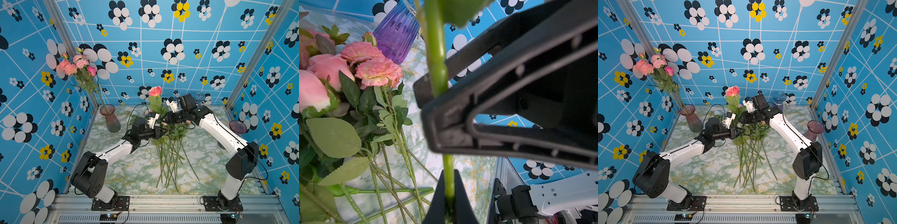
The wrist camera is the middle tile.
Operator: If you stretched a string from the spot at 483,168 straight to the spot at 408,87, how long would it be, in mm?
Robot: 423
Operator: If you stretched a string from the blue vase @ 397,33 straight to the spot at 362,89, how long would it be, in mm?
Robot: 196
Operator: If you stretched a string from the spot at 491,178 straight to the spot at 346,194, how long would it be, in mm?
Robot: 502
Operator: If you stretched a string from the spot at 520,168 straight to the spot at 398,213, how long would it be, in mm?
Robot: 718
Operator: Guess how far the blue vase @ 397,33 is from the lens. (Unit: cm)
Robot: 33.1
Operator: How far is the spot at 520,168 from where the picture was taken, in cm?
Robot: 74.0
